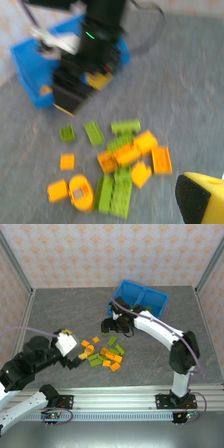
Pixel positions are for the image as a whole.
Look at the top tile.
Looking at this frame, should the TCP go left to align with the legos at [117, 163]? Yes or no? no
